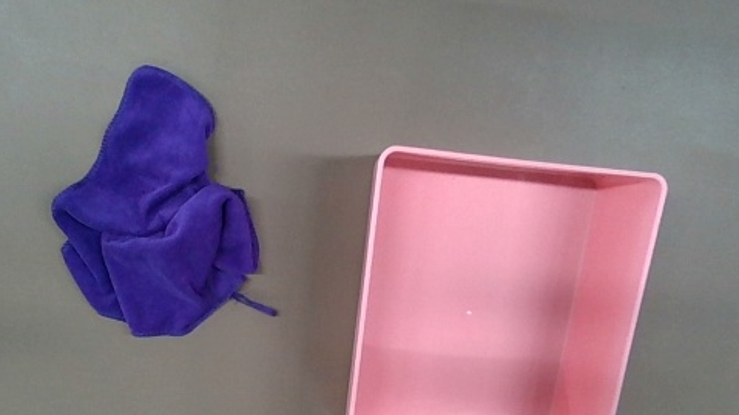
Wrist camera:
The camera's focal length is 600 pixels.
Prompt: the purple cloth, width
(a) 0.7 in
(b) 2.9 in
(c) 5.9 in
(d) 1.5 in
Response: (c) 5.9 in

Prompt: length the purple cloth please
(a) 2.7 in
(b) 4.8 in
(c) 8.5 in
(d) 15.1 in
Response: (c) 8.5 in

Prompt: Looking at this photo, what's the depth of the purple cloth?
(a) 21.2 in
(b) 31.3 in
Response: (a) 21.2 in

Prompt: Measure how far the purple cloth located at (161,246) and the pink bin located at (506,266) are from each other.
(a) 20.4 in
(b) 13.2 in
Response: (b) 13.2 in

